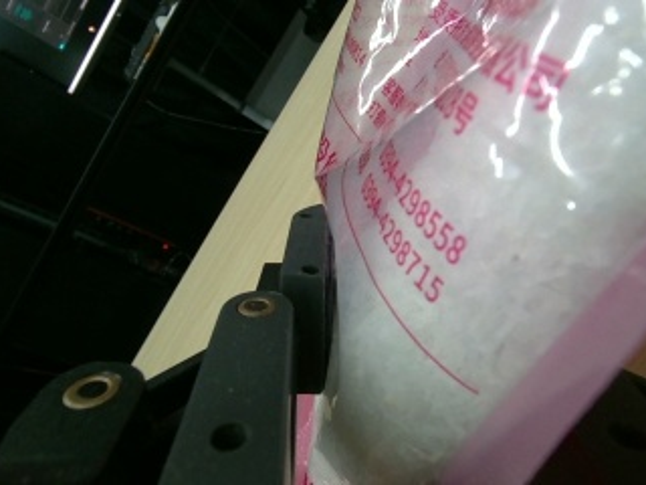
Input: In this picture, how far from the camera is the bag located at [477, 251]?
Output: 2.2 inches
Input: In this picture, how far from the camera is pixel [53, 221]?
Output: 55.0 inches
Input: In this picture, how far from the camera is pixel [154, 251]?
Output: 66.9 inches
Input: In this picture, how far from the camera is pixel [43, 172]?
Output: 54.7 inches
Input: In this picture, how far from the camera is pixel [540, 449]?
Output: 2.1 inches
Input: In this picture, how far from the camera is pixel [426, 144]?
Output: 2.6 inches
